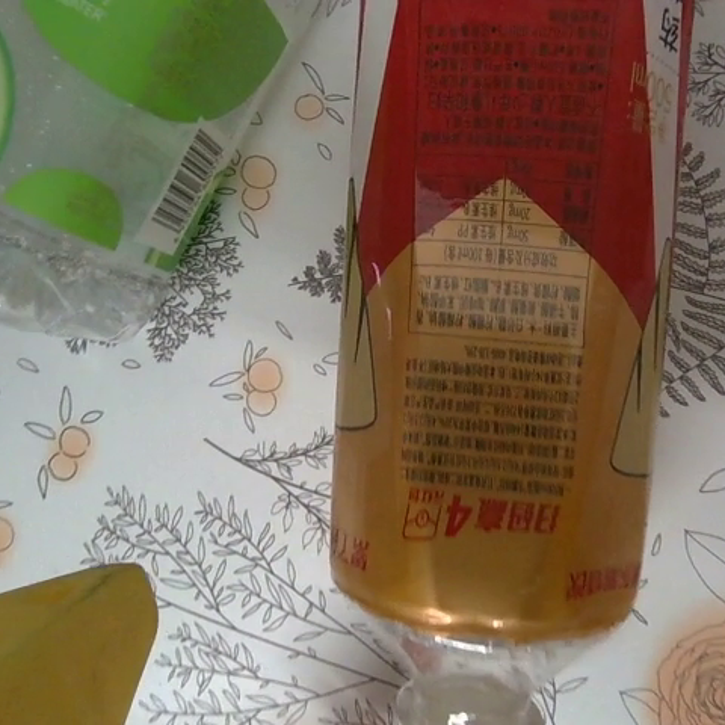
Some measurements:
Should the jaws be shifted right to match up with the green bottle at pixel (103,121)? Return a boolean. False
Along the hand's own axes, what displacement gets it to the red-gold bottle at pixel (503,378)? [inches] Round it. Right: 0in, then up: 1in, then forward: 1in
